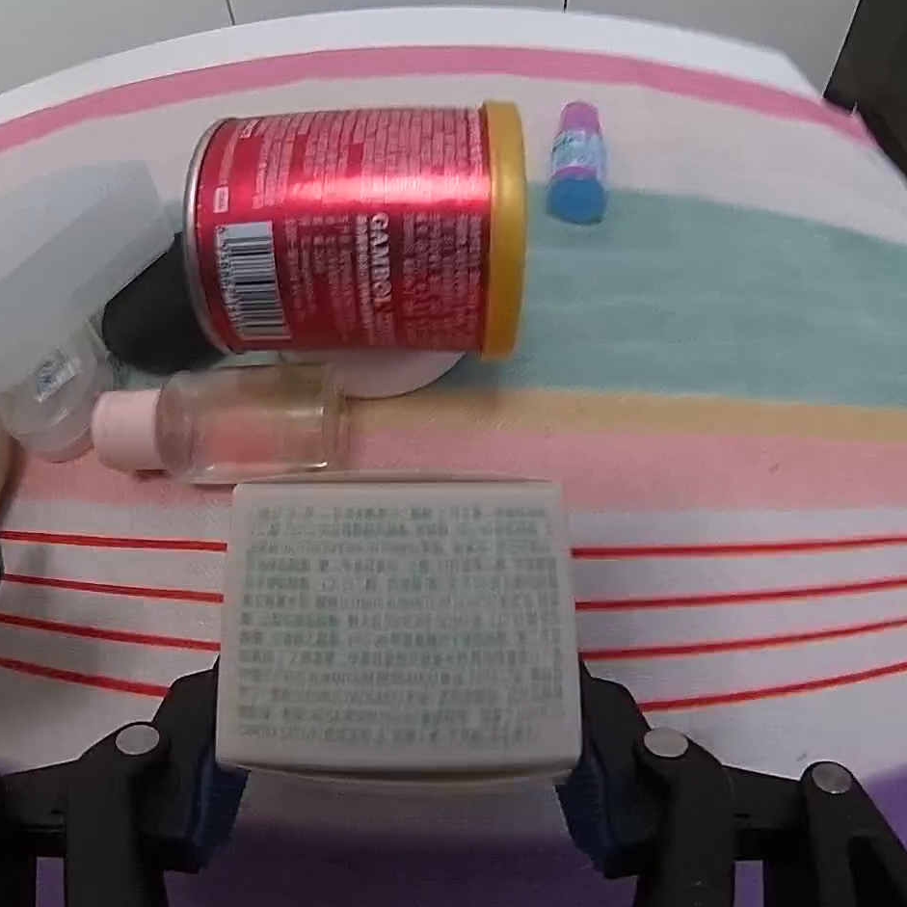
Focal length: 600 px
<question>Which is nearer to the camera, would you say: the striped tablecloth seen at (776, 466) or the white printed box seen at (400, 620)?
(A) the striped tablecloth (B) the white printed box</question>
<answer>B</answer>
